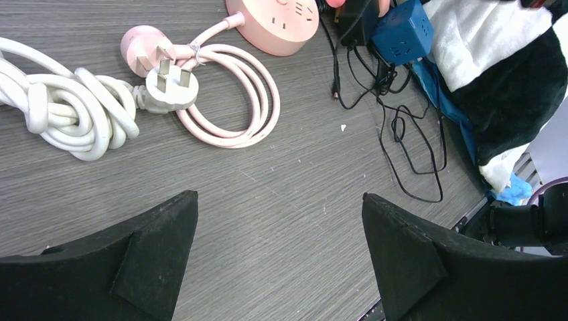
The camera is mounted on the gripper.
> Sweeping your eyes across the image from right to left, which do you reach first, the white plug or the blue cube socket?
The blue cube socket.
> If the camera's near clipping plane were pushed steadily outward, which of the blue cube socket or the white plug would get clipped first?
The white plug.
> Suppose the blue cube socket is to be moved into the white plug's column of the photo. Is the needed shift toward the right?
No.
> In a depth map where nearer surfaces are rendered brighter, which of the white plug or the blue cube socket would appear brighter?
The white plug.
